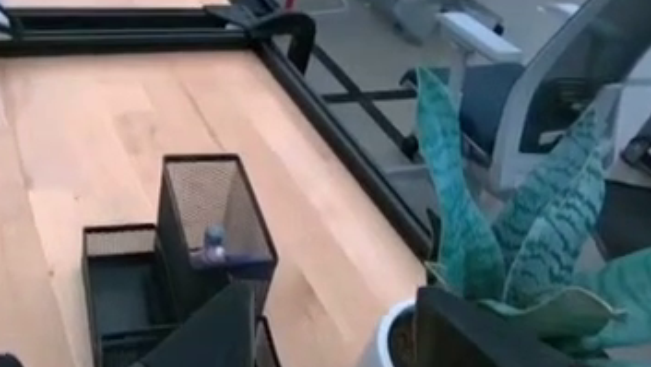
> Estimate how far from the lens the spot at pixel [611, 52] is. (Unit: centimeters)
153.8 cm.
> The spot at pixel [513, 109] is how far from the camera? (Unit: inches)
Maybe 60.7 in.
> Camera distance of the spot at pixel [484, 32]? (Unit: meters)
About 1.562 m from the camera.
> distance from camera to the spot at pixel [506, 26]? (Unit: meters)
Approximately 3.228 m.
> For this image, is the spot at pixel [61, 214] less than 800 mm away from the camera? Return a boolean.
True
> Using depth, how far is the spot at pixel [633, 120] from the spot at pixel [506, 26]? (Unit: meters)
0.990 m or so.
